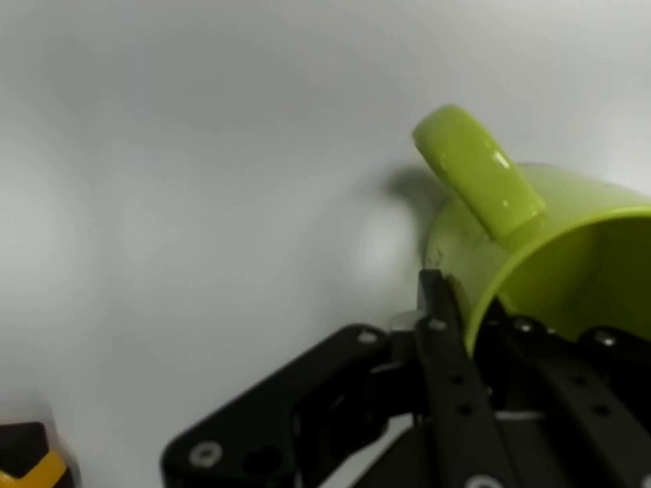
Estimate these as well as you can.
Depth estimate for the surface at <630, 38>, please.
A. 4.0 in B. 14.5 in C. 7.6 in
C. 7.6 in
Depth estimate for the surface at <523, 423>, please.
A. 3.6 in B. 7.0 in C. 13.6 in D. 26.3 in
A. 3.6 in
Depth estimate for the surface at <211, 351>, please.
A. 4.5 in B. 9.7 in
B. 9.7 in
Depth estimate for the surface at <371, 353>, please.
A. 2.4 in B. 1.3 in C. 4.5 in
C. 4.5 in
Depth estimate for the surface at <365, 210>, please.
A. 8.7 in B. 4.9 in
A. 8.7 in
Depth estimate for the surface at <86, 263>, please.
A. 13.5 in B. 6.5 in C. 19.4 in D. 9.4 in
D. 9.4 in
